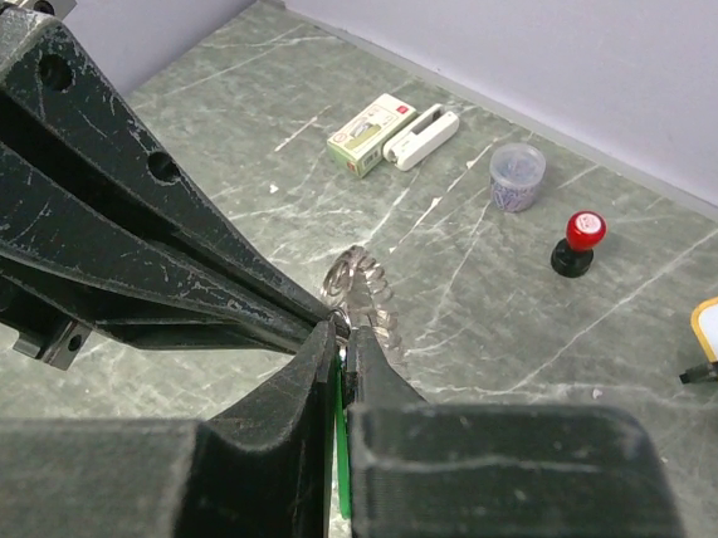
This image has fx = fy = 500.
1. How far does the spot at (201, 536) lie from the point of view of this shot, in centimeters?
3.1
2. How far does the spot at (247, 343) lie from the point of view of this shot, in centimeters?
17.3
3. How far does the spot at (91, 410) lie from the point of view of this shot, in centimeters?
52.2
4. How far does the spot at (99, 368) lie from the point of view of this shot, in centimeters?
54.5
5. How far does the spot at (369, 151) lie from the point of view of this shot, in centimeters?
60.9
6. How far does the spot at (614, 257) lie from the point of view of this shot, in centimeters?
53.6
